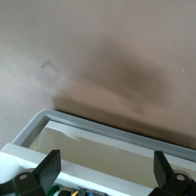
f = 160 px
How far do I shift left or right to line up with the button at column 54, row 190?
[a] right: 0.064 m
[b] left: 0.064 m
[b] left: 0.064 m
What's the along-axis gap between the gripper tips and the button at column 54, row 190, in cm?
2.0 cm
